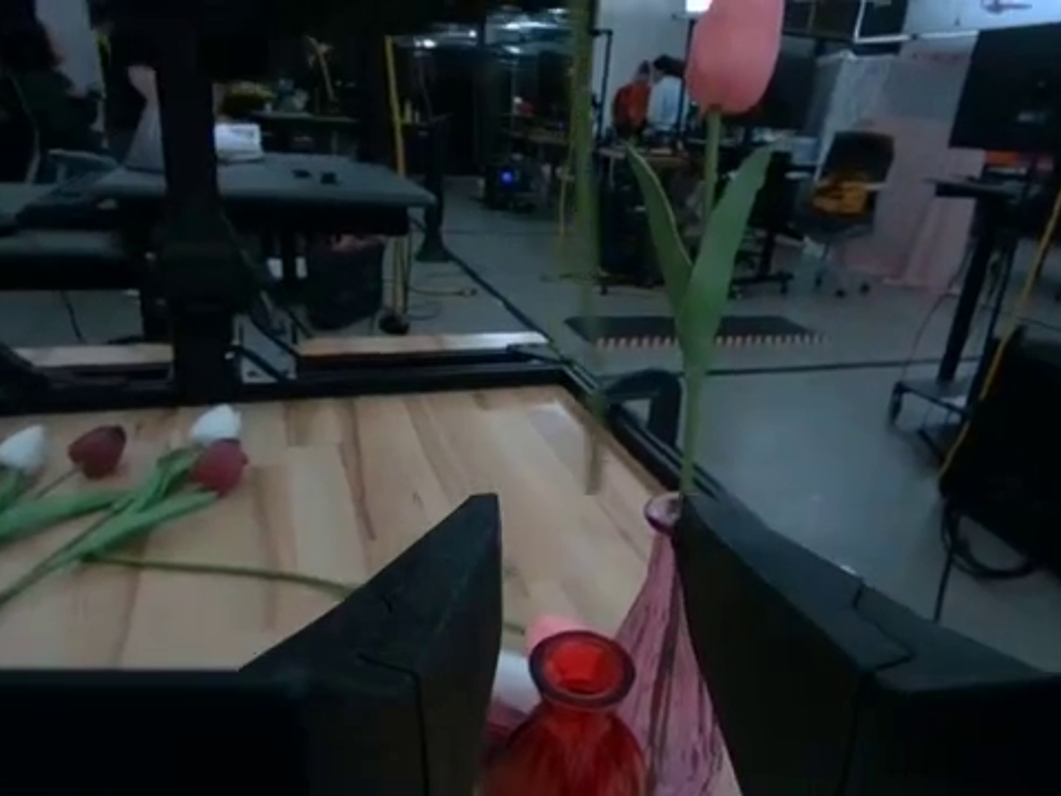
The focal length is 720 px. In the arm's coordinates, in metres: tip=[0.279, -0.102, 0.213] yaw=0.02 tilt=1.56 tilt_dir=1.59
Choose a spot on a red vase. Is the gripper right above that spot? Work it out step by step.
Red vase: pixel (569, 755)
Spot straight below the gripper: below the image
Offset right in the image ≈ 0.013 m
Offset up in the image ≈ 0.088 m
Image right, in the arm's axes = (cos(yaw), sin(yaw)) = (cos(0.02), sin(0.02)) = (1.000, 0.020)
Image up, in the arm's axes = (-sin(yaw), cos(yaw)) = (-0.020, 1.000)
Move = offset right × image right + offset up × image up = 0.013 × (1.000, 0.020) + 0.088 × (-0.020, 1.000) = (0.011, 0.088) m
New position = tip + move = (0.279, -0.102) + (0.011, 0.088) = (0.290, -0.014) m
Length of the move = √(0.011² + 0.088²) = 0.089 m
Lined up (within 0.02 m)? 0.089 ≥ 0.02, so no
